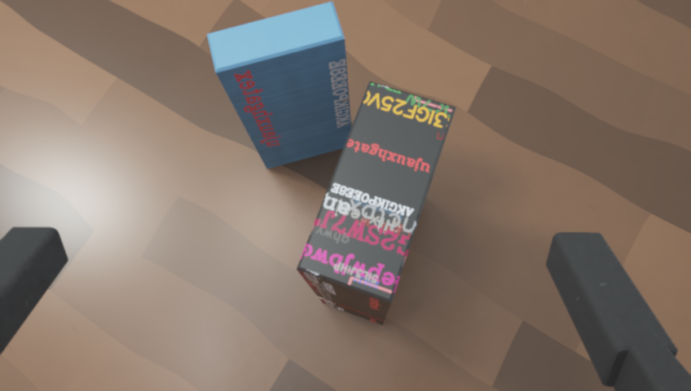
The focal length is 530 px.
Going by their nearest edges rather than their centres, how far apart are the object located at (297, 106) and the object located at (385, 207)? 1.8 cm
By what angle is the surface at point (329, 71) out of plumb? 0°
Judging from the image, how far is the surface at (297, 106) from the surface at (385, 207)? 6.8 cm
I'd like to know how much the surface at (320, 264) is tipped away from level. 0°
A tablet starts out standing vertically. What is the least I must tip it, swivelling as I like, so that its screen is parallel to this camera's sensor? 72°
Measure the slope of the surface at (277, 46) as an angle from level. 0°
